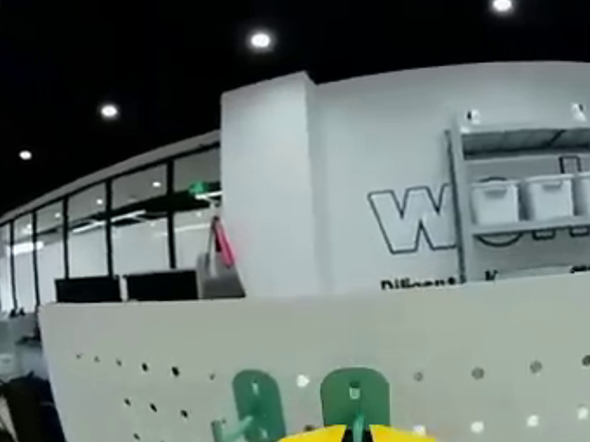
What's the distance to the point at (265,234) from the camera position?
I'd estimate 2587 mm.
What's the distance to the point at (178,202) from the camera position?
I'd estimate 3749 mm.
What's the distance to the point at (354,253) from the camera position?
I'd estimate 2620 mm.
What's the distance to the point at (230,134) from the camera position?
I'd estimate 2794 mm.
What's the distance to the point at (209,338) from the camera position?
I'd estimate 177 mm.
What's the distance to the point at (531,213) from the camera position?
I'd estimate 1714 mm.
